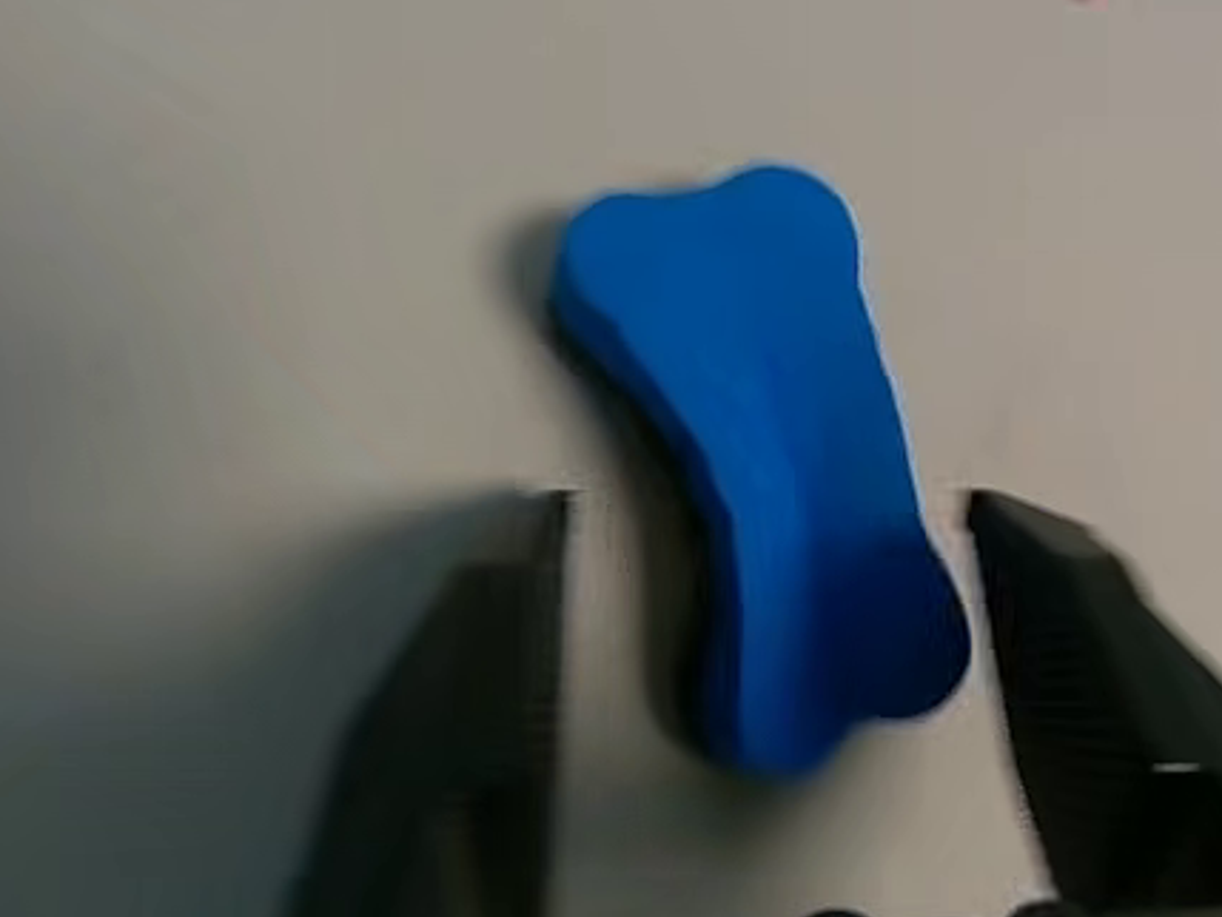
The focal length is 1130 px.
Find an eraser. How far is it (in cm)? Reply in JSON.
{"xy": [767, 471], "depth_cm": 14.6}
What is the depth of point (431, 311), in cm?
15.0
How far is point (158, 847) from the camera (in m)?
0.13
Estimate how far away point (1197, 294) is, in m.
0.19
